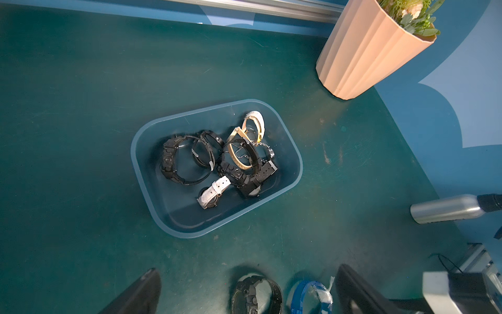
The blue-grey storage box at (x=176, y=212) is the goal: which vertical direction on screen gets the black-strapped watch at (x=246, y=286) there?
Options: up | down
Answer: up
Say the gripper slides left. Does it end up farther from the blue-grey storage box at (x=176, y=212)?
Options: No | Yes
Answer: No
